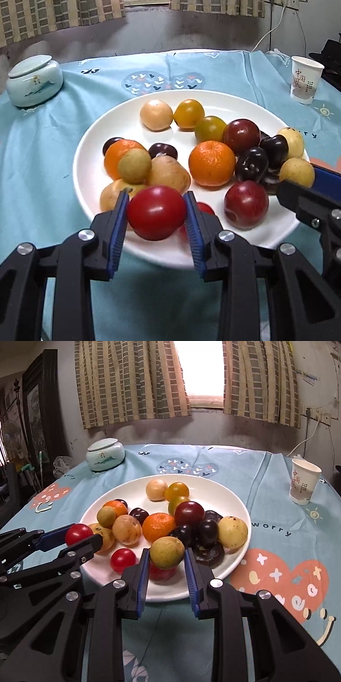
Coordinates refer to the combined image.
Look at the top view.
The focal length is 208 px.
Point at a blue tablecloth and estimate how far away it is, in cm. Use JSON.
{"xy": [13, 185], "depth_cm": 21.4}
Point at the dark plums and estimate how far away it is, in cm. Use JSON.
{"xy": [251, 164], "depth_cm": 16.9}
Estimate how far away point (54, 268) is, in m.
0.063
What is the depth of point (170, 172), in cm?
17.3
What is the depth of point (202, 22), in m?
0.897
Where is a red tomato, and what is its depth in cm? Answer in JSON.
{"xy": [156, 212], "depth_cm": 9.9}
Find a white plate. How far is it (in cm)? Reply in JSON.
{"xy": [87, 165], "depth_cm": 21.0}
